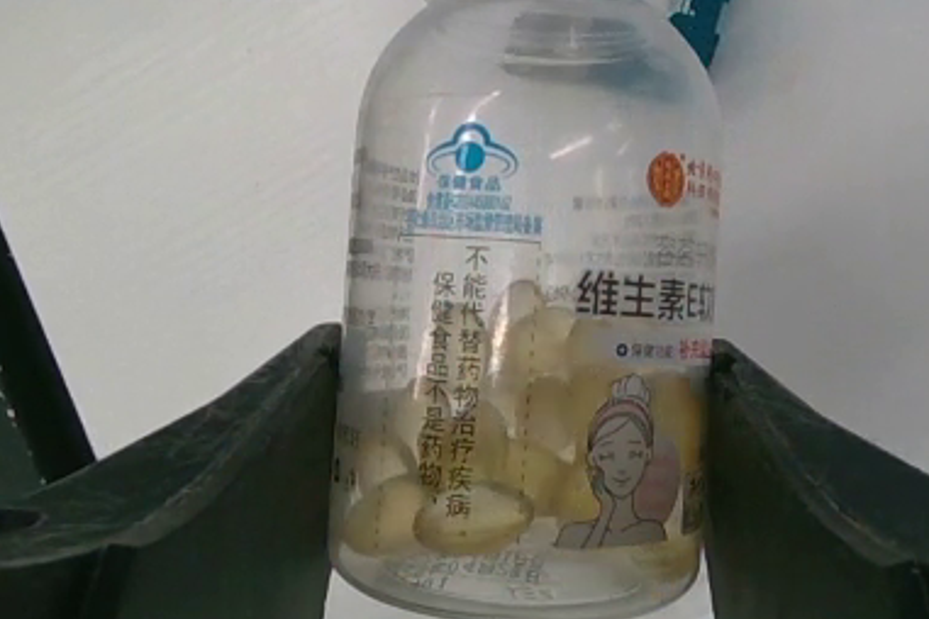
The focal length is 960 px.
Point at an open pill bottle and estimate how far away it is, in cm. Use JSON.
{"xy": [530, 218], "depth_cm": 11.0}
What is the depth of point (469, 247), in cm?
11.1
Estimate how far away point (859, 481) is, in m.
0.09
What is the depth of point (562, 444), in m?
0.11
